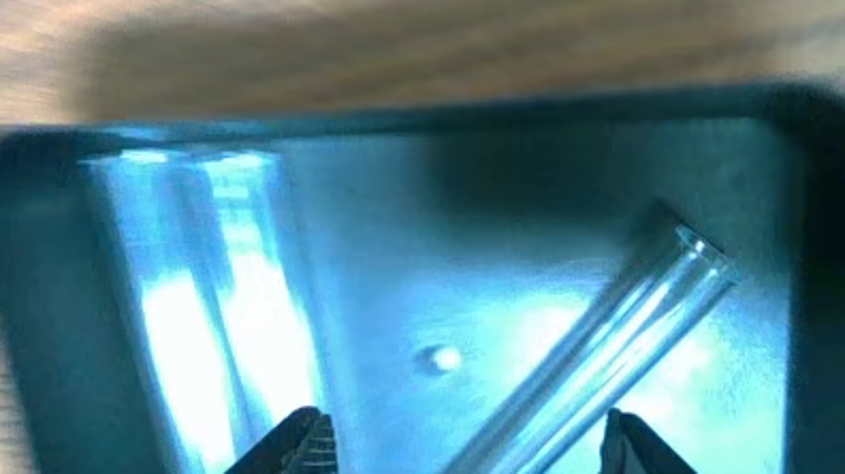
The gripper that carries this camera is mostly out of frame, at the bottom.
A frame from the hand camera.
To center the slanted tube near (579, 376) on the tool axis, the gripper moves 2.6 centimetres right and 3.5 centimetres down.
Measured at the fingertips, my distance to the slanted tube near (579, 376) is 7.4 centimetres.
